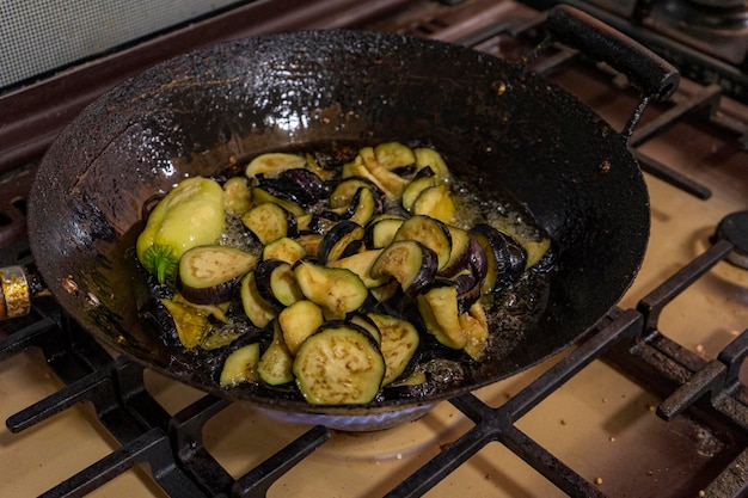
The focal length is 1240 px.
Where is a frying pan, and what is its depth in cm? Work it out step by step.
Position in the image: (330, 110)
Edges: (34, 186), (636, 167)
Span in the image = sqrt((636 - 34)^2 + (186 - 167)^2) = 602 px
Actual span: about 38.3 cm
Distance from the camera = focal length * actual span / span in the image = 1240 * 38.3 / 602 = 78.9 cm
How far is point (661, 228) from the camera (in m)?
0.84
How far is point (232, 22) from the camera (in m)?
0.90
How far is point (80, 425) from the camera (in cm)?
69.8
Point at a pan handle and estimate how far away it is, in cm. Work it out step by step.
Position in the image: (613, 50)
Edges: (549, 12), (676, 87)
Span in the image = sqrt((676 - 549)^2 + (87 - 12)^2) = 147 px
Actual span: about 9.0 cm
Distance from the camera = focal length * actual span / span in the image = 1240 * 9.0 / 147 = 75.9 cm
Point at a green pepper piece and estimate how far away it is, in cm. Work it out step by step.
Position in the image: (181, 226)
Edges: (146, 269), (215, 182)
Span in the image = sqrt((215 - 146)^2 + (269 - 182)^2) = 111 px
Actual span: about 6.6 cm
Distance from the camera = focal length * actual span / span in the image = 1240 * 6.6 / 111 = 73.7 cm
